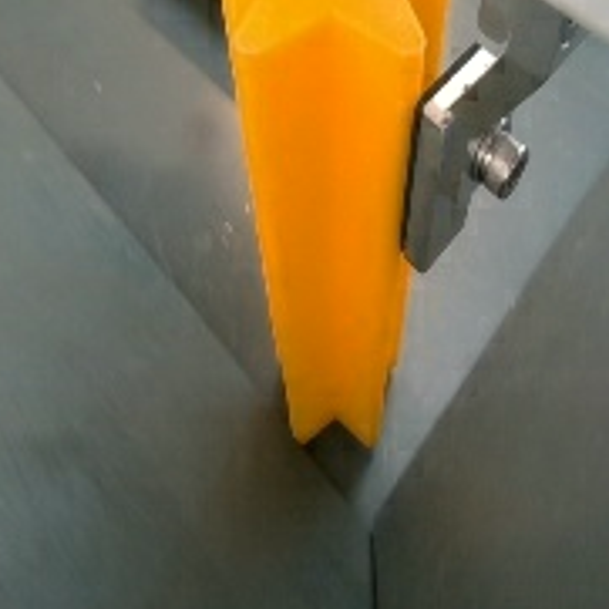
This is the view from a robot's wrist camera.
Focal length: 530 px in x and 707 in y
nearer the camera? the spot at (395, 368) or the spot at (435, 193)
Answer:
spot at (435, 193)
How far off is the spot at (210, 21) from whoever took this picture? [centimetres] Leave out the unit.
Answer:
35
What's the camera depth reading for the spot at (476, 388)? [centimetres] Leave out the unit.
Answer:
22
Estimate the true distance between the spot at (58, 516) and the spot at (18, 597). [centimetres] Leave out the unit.
Answer:
2
I want to know how far the spot at (210, 21) is from the spot at (395, 368). [centimetres] Leave out the unit.
Answer:
23
What is the distance between the camera and the spot at (18, 597)? [centimetres] Leave out the unit.
Answer:
13
Let me know whether the spot at (95, 516) is farther from the camera than 27 centimeters. (yes/no)
Answer:
no
Depth estimate for the spot at (58, 516), please. [centimetres] Leave out the unit.
Answer:
14
